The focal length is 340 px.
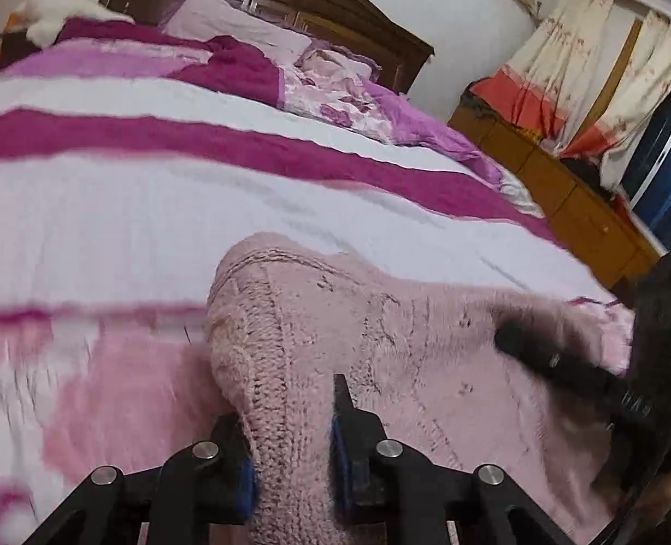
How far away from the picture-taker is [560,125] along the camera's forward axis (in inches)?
68.44

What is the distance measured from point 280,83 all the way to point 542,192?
5.330 feet

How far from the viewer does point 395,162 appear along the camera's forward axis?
670 millimetres

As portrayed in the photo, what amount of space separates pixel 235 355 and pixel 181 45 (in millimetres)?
1440

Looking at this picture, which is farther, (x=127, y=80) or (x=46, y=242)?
(x=127, y=80)

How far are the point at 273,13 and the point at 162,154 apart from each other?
1.58 meters

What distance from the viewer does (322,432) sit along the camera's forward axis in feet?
0.29

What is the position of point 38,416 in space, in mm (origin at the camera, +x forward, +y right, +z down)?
(100, -138, 66)

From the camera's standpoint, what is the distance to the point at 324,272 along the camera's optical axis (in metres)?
0.15

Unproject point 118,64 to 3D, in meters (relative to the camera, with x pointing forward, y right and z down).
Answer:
(0.622, -0.545, -0.573)

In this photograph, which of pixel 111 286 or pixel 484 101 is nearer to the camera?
pixel 111 286

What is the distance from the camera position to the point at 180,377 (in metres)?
0.16

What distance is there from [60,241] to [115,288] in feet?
0.22

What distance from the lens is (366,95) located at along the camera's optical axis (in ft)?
2.85

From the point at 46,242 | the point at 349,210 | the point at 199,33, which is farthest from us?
the point at 199,33

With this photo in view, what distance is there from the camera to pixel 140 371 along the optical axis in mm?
149

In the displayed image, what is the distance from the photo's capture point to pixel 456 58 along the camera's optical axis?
191.3cm
